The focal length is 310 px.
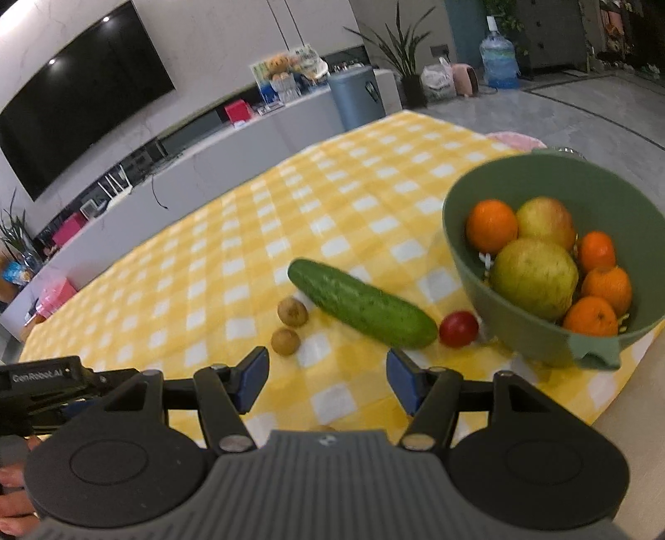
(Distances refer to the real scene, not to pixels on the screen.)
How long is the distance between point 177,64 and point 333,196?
5.424 feet

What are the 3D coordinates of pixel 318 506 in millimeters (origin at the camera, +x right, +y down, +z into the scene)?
(-1, 39, 43)

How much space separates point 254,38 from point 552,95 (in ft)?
6.554

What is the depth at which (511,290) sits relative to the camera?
0.189 metres

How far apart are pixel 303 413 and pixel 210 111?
6.131 feet

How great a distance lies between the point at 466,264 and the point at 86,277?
7.038ft

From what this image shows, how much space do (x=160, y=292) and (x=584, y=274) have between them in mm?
513

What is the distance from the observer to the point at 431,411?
0.069 metres

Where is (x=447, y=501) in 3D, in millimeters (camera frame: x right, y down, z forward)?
(22, 40, 42)

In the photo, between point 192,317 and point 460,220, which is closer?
point 460,220

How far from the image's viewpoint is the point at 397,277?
11.19 inches

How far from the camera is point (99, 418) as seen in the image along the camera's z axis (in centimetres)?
5.5

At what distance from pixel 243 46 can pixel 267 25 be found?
7.73 inches

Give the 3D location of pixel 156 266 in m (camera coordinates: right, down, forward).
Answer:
(-0.291, -0.021, 0.478)

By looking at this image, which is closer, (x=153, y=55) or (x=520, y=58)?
(x=153, y=55)

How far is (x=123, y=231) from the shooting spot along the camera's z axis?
153.4 cm

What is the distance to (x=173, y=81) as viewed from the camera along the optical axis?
4.476 ft

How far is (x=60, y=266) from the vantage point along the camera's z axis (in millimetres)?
1456

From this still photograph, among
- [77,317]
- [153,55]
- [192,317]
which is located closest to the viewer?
[192,317]

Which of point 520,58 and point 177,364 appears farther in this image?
point 520,58

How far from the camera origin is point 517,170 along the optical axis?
8.97 inches

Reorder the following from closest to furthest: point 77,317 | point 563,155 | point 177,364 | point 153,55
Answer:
point 563,155 → point 177,364 → point 77,317 → point 153,55

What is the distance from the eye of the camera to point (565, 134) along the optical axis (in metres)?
1.083
